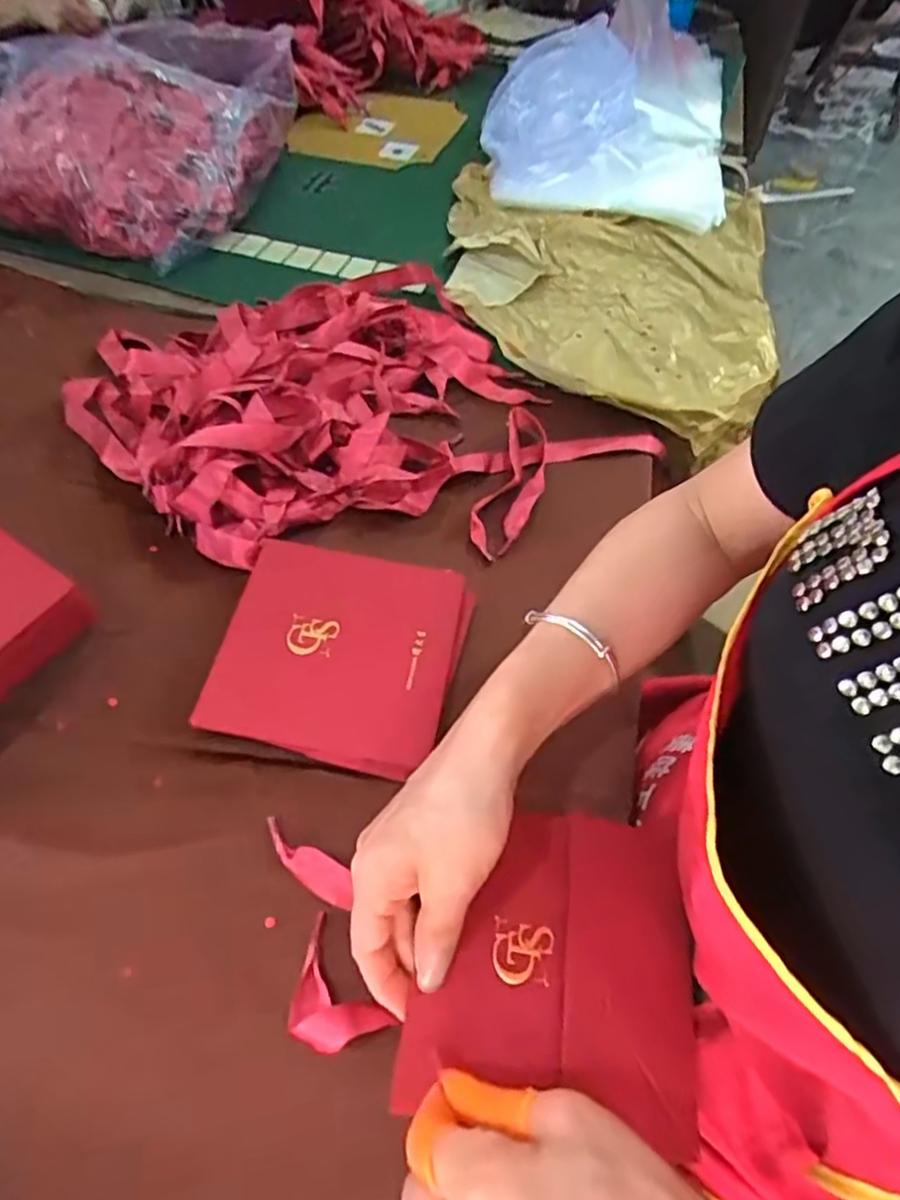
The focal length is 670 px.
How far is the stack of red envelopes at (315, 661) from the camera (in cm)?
42.0
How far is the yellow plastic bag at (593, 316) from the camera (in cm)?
67.8
